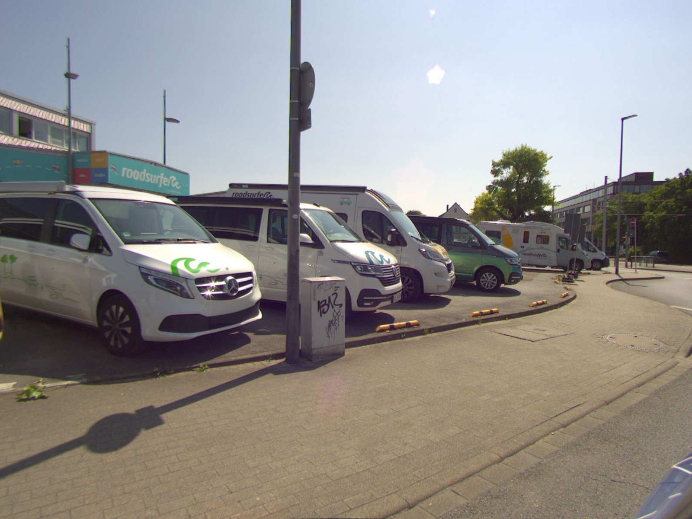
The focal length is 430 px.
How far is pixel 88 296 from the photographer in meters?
5.10

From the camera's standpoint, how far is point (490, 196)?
176 ft

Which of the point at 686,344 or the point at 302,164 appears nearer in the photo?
the point at 302,164

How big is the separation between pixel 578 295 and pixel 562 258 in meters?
14.2

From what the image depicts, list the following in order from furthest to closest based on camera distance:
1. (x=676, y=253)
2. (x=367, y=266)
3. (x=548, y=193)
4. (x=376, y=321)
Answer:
(x=676, y=253), (x=548, y=193), (x=376, y=321), (x=367, y=266)

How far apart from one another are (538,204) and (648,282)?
3263 cm

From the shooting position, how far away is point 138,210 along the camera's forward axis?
5889 mm

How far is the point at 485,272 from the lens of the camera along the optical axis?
39.5 ft

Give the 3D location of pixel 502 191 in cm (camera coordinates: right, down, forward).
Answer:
(1923, -808, 5296)

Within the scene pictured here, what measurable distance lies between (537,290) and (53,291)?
11.9m

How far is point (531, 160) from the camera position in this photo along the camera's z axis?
5200 cm

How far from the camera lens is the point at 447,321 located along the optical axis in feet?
25.1

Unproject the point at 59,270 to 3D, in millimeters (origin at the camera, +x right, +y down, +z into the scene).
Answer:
(-3545, 135, 5289)

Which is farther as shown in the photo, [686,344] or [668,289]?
[668,289]

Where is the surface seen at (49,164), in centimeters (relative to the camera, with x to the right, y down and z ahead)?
(-1311, -407, 1885)

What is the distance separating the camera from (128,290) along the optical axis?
470cm

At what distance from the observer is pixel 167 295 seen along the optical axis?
185 inches

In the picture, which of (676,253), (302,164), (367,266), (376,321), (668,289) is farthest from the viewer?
(676,253)

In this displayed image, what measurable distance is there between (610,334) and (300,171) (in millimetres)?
6050

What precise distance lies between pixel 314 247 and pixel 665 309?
928cm

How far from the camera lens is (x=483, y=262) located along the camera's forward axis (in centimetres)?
1204

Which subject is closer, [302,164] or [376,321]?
[302,164]

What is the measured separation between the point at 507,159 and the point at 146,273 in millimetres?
52588
